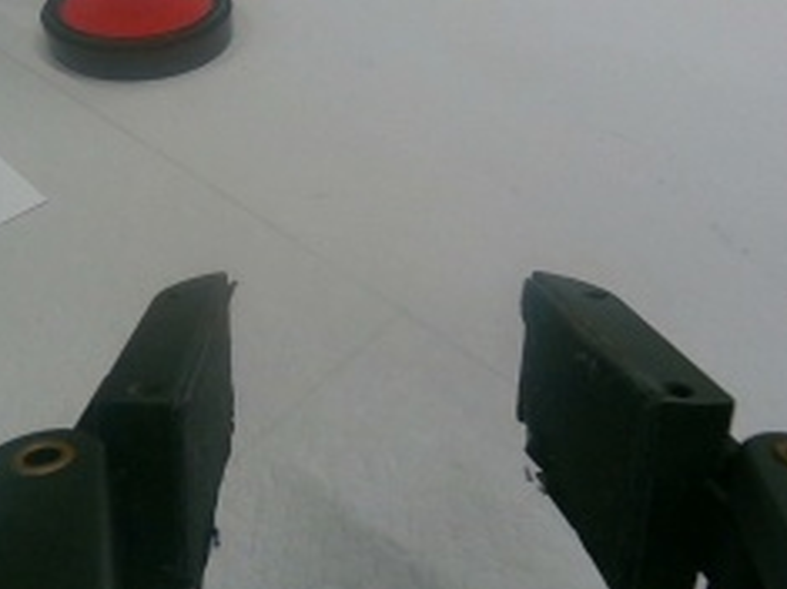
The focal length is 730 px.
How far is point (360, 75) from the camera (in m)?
0.256
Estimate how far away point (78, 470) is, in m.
0.065
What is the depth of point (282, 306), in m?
0.181
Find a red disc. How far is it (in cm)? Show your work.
Location: (145, 1)
Endpoints: (61, 3), (212, 3)
Span in pixels = 212 - 61 = 151 px
Real span: about 5.5 cm
Depth = focal length * real span / span in pixels = 730 * 5.5 / 151 = 26.6 cm
